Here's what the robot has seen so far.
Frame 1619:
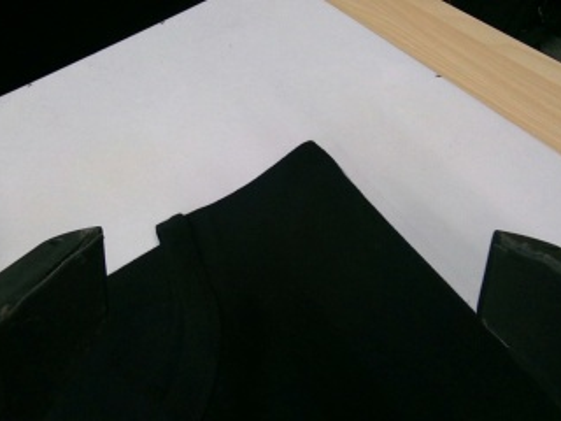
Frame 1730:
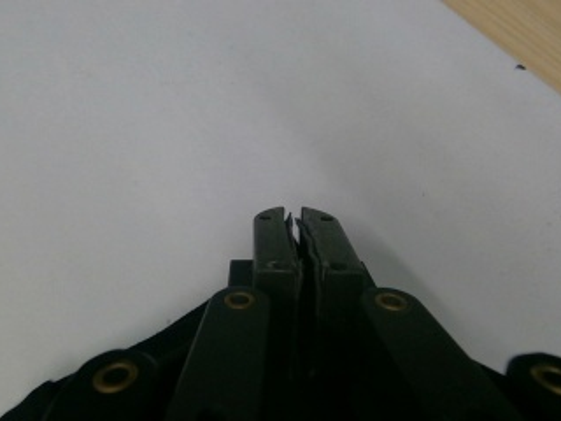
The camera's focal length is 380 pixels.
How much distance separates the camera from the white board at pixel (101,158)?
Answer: Around 0.142 meters.
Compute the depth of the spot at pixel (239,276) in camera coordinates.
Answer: I'd estimate 0.090 meters.
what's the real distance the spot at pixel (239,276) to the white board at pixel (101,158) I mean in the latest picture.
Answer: 0.086 meters
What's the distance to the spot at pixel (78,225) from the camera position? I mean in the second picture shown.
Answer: The depth is 0.132 meters.
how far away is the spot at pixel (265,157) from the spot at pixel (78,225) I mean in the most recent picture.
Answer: I'd say 0.072 meters.
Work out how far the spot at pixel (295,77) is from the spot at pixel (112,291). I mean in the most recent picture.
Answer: Looks like 0.105 meters.
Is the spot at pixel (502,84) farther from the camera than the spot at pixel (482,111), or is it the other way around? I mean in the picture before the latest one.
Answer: The spot at pixel (502,84) is deeper.
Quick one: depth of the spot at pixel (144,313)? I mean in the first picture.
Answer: Roughly 0.190 meters from the viewpoint.
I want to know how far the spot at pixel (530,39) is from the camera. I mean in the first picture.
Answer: Roughly 1.259 meters.
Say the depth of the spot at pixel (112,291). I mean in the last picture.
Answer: Estimated at 0.124 meters.
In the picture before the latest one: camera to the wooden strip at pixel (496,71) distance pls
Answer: I'd estimate 0.299 meters.
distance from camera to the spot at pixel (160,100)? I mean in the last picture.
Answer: 0.151 meters.
